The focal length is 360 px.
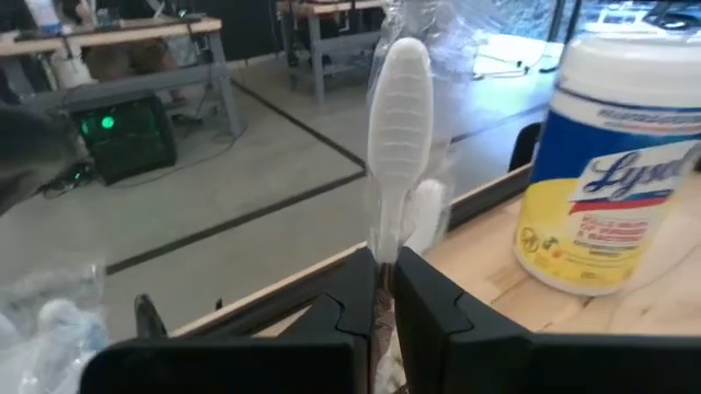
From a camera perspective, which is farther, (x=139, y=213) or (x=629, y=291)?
(x=139, y=213)

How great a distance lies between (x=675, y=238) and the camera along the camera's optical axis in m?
0.386

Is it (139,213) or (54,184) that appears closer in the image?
(139,213)

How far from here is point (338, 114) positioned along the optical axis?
10.873 ft

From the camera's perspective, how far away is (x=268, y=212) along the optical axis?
2.012 metres

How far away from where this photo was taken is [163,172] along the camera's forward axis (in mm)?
2480

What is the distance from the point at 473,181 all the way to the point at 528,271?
1.970m

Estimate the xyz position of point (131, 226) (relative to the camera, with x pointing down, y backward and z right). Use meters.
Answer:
(0.142, -1.948, -1.222)

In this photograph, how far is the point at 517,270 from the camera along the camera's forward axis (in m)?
0.358

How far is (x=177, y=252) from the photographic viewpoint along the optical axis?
68.62 inches

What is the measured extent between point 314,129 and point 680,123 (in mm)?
2900

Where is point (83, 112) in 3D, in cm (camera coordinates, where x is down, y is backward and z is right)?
(-54.8, -217.7, -167.0)

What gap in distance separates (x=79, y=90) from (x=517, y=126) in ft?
10.503

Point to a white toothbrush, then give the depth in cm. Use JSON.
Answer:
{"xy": [397, 142], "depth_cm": 7.5}

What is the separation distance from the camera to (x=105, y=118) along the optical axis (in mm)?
2251

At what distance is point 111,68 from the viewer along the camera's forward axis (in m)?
2.453

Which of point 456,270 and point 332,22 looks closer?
point 456,270

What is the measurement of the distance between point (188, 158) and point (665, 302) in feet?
9.236
